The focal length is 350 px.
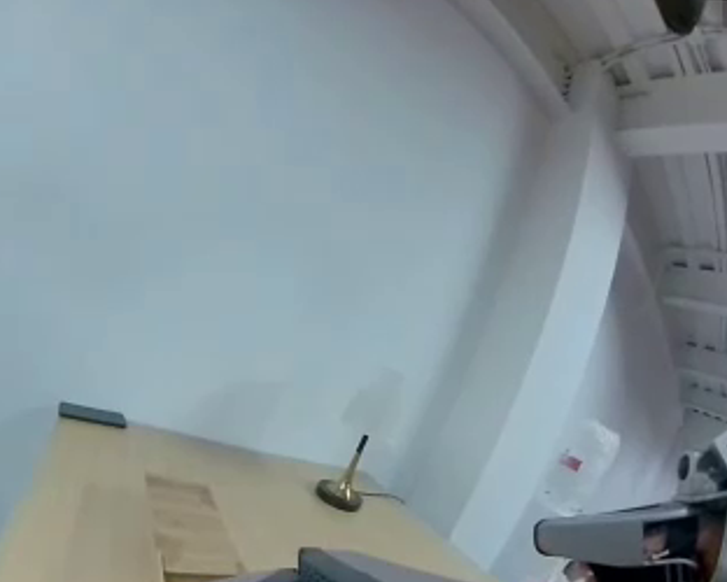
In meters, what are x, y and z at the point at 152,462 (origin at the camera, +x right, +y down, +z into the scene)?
(-0.435, 0.341, 0.580)

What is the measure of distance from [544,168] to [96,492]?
202.9 cm

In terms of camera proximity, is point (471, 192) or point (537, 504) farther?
point (537, 504)

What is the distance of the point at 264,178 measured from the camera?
93.4 cm

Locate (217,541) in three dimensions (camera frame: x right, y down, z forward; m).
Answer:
(-0.177, 0.310, 0.338)

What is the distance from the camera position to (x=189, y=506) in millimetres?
393

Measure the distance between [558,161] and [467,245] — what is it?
28.56 inches

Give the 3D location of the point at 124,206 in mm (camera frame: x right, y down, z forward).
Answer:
(-545, -229, 729)

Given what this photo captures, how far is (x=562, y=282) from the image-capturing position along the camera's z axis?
1.44 meters

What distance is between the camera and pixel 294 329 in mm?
995

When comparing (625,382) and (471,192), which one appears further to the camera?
(625,382)

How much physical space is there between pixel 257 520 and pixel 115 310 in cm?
58.9

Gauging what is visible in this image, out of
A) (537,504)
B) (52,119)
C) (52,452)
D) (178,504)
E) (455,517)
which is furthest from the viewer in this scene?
(537,504)

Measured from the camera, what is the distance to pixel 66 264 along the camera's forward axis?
0.65 metres

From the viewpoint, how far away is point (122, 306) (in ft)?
2.37

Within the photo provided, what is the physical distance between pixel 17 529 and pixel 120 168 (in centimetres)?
77.6

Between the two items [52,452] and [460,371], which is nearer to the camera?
[52,452]

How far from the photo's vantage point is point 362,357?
3.741 feet

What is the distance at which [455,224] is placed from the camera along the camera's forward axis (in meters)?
1.37

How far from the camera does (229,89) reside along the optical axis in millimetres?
871

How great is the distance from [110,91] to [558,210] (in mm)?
1667

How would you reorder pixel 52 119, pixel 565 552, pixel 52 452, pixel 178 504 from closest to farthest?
pixel 565 552
pixel 178 504
pixel 52 452
pixel 52 119

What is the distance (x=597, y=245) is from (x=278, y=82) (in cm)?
153.6
